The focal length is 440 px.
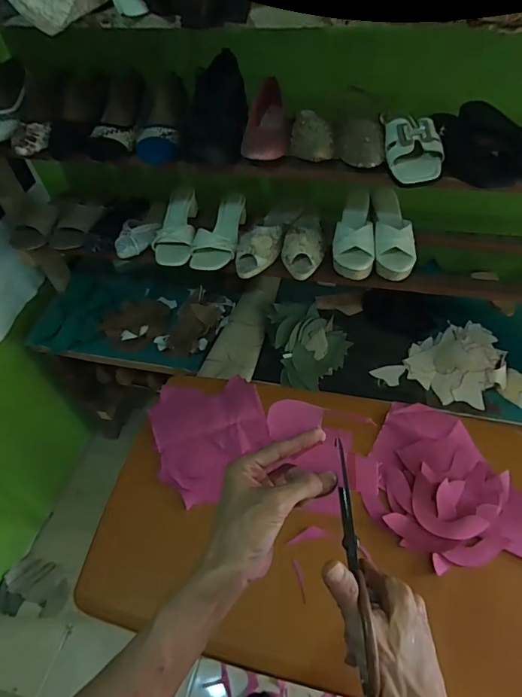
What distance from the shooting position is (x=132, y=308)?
1169 mm

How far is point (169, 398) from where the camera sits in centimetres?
89.9

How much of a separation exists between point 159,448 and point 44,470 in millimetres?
759

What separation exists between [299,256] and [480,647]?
71.0cm

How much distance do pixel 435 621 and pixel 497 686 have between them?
0.101m

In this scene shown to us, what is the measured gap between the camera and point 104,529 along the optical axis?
2.436 feet

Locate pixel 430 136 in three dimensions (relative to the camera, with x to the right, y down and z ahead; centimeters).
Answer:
(27.5, -34.3, 71.2)

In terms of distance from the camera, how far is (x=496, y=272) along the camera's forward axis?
1.179 metres

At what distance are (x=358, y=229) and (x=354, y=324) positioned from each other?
0.294 metres

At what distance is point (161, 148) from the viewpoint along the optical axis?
76.9cm

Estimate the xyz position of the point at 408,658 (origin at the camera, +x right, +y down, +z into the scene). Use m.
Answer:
(0.113, 0.237, 0.337)

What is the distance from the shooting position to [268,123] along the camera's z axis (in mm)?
823

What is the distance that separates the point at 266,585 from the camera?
2.712 feet

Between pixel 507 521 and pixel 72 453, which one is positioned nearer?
pixel 507 521

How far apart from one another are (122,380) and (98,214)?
48.8 cm

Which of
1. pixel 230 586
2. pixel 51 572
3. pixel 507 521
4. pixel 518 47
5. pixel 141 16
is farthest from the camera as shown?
pixel 51 572

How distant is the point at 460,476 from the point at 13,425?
3.732ft

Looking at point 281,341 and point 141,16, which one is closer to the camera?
point 141,16

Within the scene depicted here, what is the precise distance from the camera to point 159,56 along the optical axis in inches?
34.62

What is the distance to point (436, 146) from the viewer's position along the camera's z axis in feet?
2.345

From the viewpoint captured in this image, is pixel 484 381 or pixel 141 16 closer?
pixel 141 16

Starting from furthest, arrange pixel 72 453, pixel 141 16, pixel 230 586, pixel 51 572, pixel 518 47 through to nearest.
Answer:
pixel 72 453 > pixel 51 572 > pixel 518 47 > pixel 141 16 > pixel 230 586

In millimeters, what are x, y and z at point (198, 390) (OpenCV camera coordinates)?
(-131, 87, 914)
